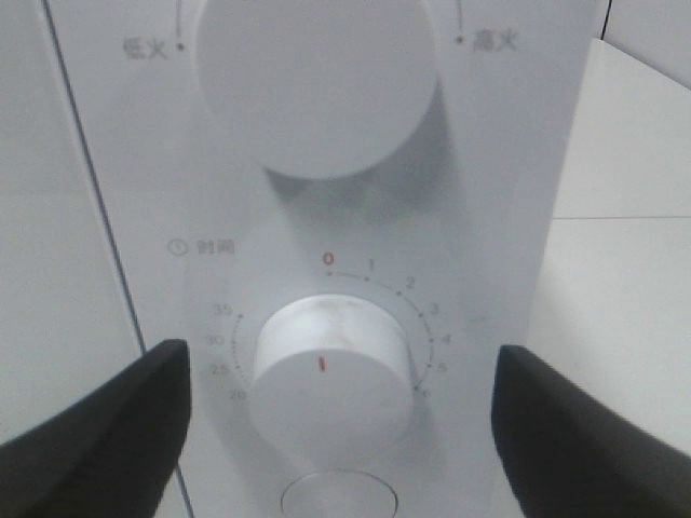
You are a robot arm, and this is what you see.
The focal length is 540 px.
fingertips to the round button ... Left by 0.2 centimeters, down by 5.8 centimeters and forward by 2.3 centimeters.
jaw tip to the timer knob distance ... 0.6 centimeters.
